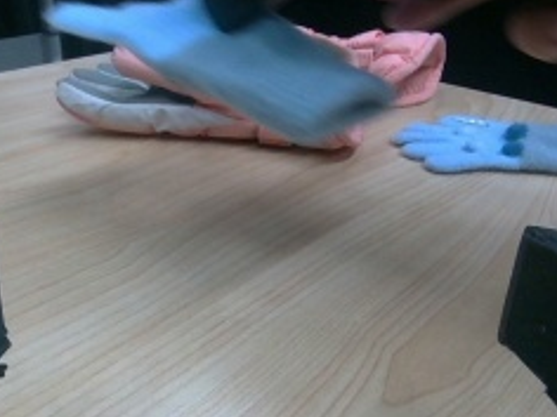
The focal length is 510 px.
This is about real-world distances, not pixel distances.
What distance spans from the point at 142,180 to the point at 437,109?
0.26 metres

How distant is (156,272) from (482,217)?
0.17 meters

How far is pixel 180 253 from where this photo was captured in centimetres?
23.2

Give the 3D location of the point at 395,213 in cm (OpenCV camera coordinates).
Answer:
(6.0, 0.3, 28.1)

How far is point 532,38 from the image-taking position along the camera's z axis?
0.18 meters

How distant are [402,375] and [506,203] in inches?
6.15

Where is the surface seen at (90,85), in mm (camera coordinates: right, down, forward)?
(-130, -85, 341)

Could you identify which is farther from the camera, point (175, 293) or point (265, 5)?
point (175, 293)

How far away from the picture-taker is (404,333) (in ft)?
0.65

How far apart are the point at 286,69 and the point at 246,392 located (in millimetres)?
115

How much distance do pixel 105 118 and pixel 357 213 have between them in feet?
0.58

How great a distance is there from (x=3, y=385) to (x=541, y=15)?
0.692 feet

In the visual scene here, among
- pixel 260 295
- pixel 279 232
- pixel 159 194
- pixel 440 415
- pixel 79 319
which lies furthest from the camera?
pixel 159 194

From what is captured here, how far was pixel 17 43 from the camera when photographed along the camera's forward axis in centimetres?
151.7

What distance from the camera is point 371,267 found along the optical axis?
236 millimetres

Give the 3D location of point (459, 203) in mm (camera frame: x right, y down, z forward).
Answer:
(96, -2, 296)

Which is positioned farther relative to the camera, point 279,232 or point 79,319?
point 279,232

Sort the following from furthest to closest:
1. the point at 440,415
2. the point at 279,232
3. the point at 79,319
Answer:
the point at 279,232
the point at 79,319
the point at 440,415

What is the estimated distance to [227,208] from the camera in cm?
27.1

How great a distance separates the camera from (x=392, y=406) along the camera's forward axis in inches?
6.61

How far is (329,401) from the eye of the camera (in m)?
0.17

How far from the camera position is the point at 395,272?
234mm
